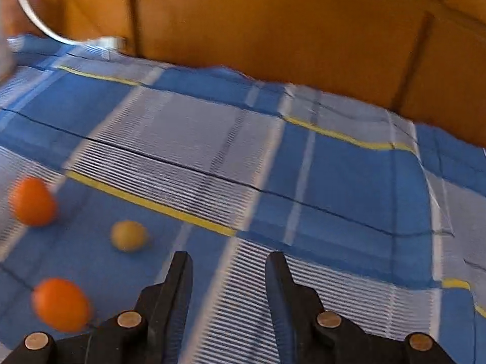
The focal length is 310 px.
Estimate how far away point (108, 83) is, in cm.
36.9
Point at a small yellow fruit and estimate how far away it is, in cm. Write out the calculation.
Position in the image: (129, 236)
Edge pixels: (129, 220), (129, 252)
Apparent span = 252 − 220 = 32 px
Physical span ≈ 2.3 cm
Depth = focal length × physical span ÷ apparent span = 310 × 2.3 ÷ 32 = 22.3 cm
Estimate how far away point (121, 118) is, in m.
0.322
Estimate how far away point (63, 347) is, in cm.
6.6
